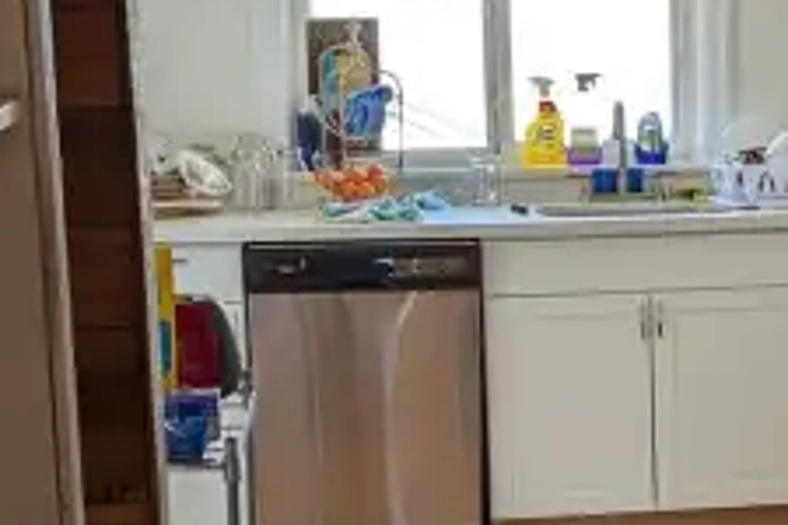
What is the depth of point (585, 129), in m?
6.020
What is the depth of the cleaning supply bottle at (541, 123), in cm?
594.9
